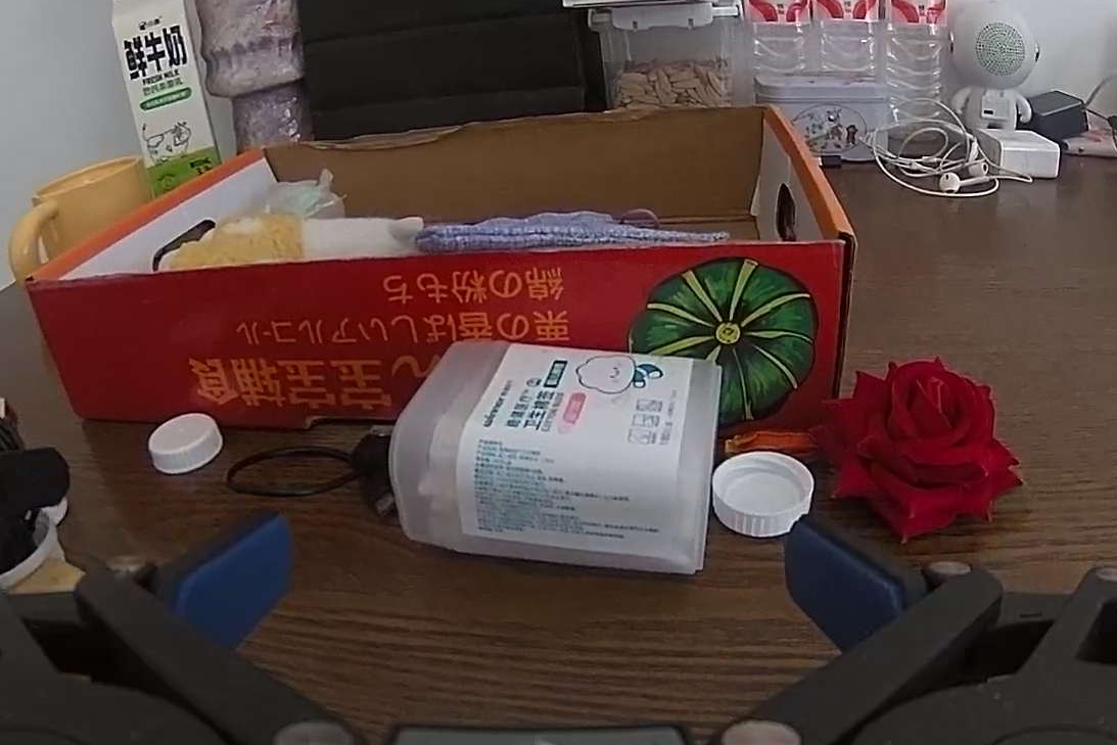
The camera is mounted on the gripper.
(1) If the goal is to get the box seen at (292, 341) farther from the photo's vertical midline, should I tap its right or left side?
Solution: Right.
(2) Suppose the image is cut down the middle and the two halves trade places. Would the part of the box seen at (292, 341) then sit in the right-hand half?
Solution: Yes.
